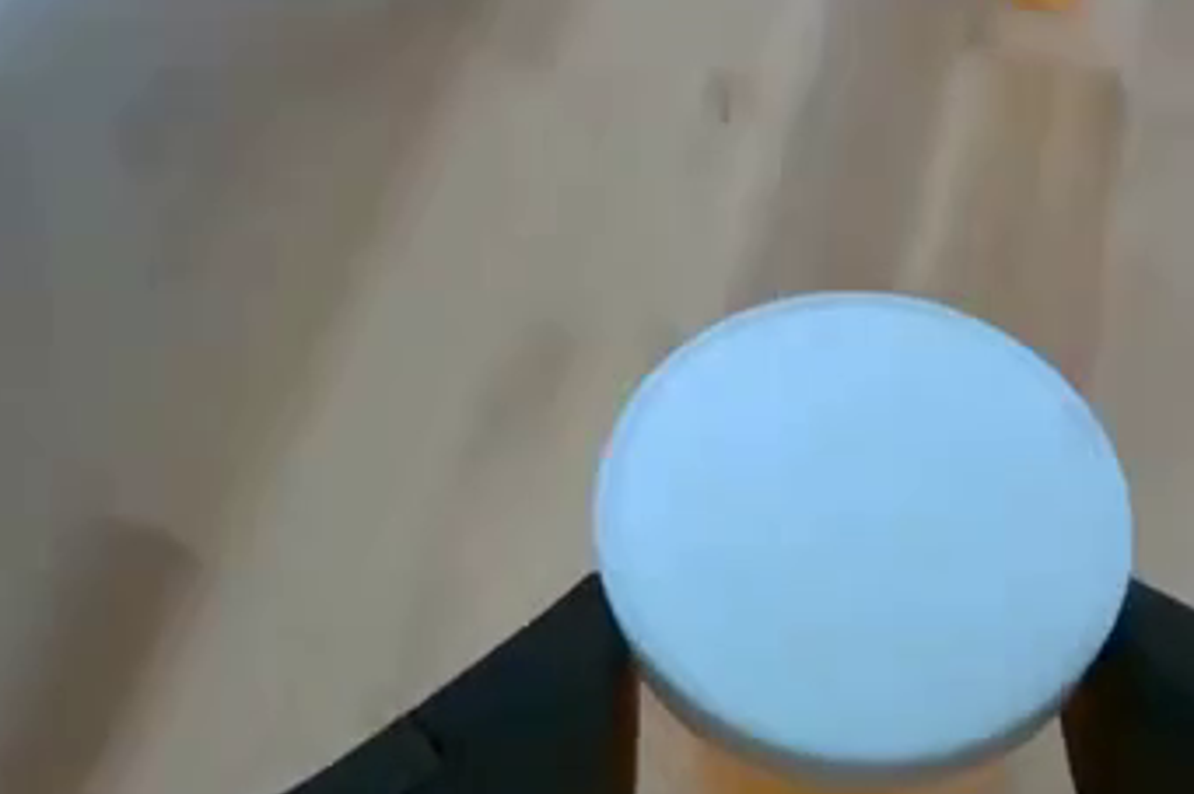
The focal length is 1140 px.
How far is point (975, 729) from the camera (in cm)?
8.5
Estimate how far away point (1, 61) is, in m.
0.331
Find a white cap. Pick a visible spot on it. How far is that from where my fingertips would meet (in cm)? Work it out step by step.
Where the fingertips would meet: pixel (841, 624), depth ~ 11.0 cm
White cap: pixel (859, 498), depth ~ 9.5 cm
Forward = object depth - fingertip depth = 9.5 - 11.0 = -1.5 cm
Right of the fingertips ~ 0.0 cm
Down from the fingertips ~ -1.3 cm
Total distance = sqrt(forward**2 + right**2 + down**2) = sqrt((-1.5)**2 + 0.0**2 + (-1.3)**2) = 2.0 cm
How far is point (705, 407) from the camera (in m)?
0.099
